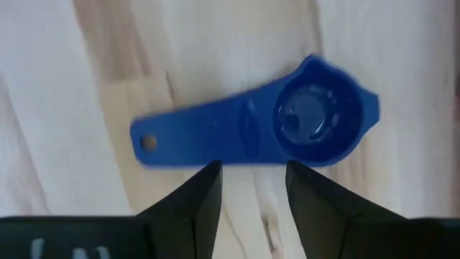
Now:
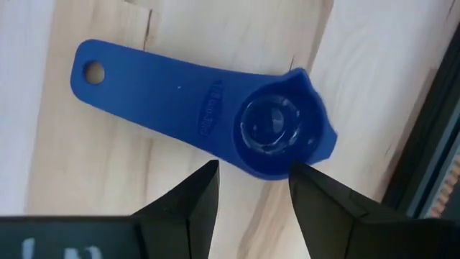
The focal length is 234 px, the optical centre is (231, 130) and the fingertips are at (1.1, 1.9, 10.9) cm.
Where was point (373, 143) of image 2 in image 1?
[424, 81]
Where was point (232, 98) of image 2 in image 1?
[263, 110]
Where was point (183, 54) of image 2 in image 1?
[206, 95]
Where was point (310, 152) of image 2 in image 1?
[359, 123]
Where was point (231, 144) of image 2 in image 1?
[279, 148]
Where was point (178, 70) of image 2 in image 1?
[208, 111]
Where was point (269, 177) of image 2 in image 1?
[329, 161]
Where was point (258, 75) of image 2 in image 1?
[277, 80]
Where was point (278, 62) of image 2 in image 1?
[289, 59]
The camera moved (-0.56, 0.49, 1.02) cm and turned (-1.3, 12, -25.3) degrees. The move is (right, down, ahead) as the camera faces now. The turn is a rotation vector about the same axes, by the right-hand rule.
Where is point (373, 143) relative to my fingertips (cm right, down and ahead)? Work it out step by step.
Same point in image 1: (424, 81)
Lens distortion: small
Corrected for the turn = (424, 81) rotated by (1.3, -12, 25.3) degrees = (357, 149)
Shift in x = 357 − 373 = -16 px
Pixels from centre = 357 − 231 = 126 px
Depth = (focal length × move right − pixels from centre × move ahead) / shift = (234 × (-0.56) − 126 × 1.02) / (-16) = (-131.04 − 128.52) / (-16) = -259.56 / (-16) = 16.2 cm
Right of the camera = (x − centre x) × depth / focal length = (373 − 231) × 16.2 / 234 = 9.8 cm
Down from the camera = (y − centre y) × depth / focal length = (143 − 130) × 16.2 / 234 = 0.9 cm
Offset = (right, down, depth) − fingertips = (9.8, 0.9, 16.2) − (1.1, 1.9, 10.9) = (8.7, -1.0, 5.3) cm
If I closed now, would that point be between the fingertips? no
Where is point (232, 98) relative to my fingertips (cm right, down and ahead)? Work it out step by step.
Same point in image 1: (263, 110)
Lens distortion: small, but the shift is too small to rely on once the turn is undone
Estimated depth ≈ 11.3 cm
Right of the camera = (x − centre x) × depth / focal length = (232 − 231) × 11.3 / 234 = 0.0 cm
Down from the camera = (y − centre y) × depth / focal length = (98 − 130) × 11.3 / 234 = -1.5 cm
Offset = (right, down, depth) − fingertips = (0.0, -1.5, 11.3) − (1.1, 1.9, 10.9) = (-1.1, -3.4, 0.4) cm
If I closed now, would that point be between the fingertips? no
